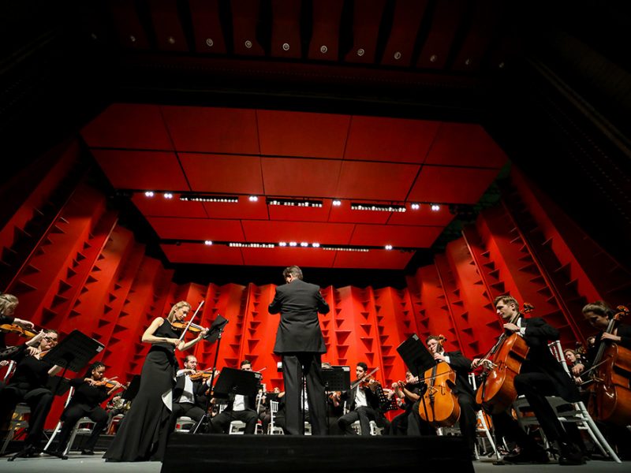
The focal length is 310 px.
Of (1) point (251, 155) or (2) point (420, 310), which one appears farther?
(2) point (420, 310)

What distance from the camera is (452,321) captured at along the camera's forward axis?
733 centimetres

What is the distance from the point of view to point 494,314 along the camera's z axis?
20.5 feet

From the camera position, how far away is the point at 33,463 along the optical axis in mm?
2477

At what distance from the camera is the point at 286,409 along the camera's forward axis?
2.40m

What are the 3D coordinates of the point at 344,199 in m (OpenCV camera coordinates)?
(0.62, -0.82, 6.73)

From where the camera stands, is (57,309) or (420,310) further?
(420,310)

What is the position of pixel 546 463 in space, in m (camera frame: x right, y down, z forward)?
(1.90, 1.87, 2.58)

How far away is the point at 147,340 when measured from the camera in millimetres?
2844

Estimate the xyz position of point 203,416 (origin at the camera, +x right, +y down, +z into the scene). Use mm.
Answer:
(-1645, 2629, 4398)

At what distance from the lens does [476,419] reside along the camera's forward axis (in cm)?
383

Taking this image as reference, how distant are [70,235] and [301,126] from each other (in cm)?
491

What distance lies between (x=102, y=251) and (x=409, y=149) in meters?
6.85

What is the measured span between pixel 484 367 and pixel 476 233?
183 inches

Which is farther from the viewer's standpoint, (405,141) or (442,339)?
(405,141)

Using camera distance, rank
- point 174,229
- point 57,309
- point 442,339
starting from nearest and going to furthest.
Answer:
point 442,339 < point 57,309 < point 174,229

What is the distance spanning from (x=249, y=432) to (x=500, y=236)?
6.02 m

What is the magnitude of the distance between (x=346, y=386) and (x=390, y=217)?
4106 mm

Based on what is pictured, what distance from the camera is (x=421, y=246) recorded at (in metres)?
8.47

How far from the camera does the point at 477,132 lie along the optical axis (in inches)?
208

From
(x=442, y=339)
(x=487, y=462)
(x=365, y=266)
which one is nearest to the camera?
(x=487, y=462)

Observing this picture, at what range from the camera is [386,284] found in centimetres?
983

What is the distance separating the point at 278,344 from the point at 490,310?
548 cm
